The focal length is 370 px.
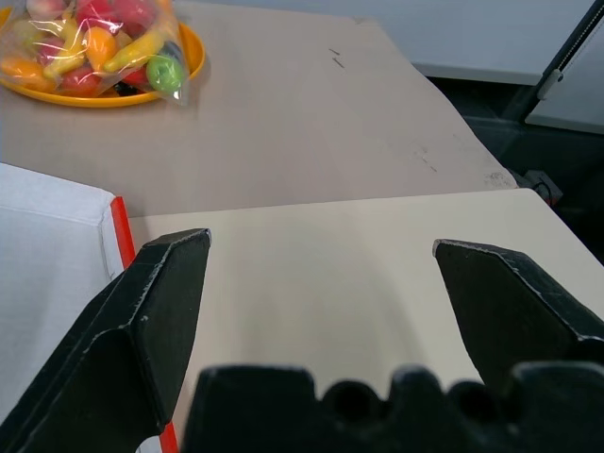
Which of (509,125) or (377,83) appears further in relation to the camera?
(509,125)

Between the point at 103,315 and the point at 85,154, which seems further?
the point at 85,154

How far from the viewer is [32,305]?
0.17 m

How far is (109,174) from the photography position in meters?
0.25

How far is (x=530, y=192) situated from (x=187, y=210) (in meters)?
0.30

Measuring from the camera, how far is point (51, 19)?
263 millimetres

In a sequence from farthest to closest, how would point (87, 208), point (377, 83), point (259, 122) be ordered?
point (377, 83) → point (259, 122) → point (87, 208)

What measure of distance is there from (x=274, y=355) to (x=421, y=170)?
0.22 meters

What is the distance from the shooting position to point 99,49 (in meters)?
0.28

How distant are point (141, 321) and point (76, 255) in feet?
0.55

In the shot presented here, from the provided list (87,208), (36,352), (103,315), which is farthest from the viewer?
(87,208)

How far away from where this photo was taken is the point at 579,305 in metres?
0.06

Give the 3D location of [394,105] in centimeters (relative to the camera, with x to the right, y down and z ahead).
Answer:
(10.1, -12.7, 39.3)

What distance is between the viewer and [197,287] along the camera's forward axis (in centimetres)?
9.1

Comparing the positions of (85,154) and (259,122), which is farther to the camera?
(259,122)

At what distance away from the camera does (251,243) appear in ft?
0.76

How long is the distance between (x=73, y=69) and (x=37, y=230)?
5.32 inches

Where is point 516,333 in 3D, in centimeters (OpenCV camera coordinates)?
(4.1, 2.0, 6.9)

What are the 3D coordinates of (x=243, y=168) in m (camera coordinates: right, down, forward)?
(-0.041, -0.043, 0.278)

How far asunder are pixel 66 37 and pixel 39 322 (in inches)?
8.32

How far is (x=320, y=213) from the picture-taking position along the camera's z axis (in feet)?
0.86

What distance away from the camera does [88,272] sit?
0.629 ft

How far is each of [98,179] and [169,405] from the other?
211mm
